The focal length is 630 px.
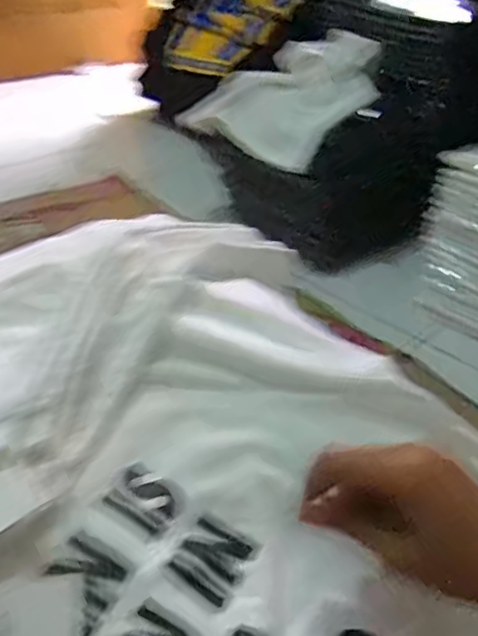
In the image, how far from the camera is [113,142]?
1.906 meters

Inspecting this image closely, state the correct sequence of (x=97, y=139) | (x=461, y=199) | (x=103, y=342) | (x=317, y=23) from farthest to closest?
(x=97, y=139), (x=317, y=23), (x=461, y=199), (x=103, y=342)

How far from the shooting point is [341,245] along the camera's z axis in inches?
48.59

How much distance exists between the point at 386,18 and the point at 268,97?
0.298 m

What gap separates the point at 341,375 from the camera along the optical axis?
449 mm

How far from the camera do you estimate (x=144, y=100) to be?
82.94 inches

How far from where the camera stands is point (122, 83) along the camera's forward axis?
211.0 cm

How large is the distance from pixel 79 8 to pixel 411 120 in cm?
175.2

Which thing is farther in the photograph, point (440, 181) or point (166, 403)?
point (440, 181)

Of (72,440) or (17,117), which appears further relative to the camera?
(17,117)

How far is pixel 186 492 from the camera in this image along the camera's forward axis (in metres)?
0.395

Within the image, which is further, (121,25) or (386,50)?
(121,25)

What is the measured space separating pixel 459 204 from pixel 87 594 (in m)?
0.967

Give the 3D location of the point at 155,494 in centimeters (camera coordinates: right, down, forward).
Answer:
(-5.1, 10.8, 38.9)

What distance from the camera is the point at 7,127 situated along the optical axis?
204.0 cm

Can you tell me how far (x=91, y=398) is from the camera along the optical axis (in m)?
0.404

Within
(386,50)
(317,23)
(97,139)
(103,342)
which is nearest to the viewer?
(103,342)

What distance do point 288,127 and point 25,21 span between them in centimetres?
157.6

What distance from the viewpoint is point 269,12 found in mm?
1711

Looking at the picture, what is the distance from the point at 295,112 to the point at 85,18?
5.139ft

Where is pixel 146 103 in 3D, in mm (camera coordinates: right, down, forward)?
(-309, -722, 2103)

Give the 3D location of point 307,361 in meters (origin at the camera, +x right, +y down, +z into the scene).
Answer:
(0.050, 0.032, 0.459)

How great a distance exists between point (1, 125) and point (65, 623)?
1.997 m
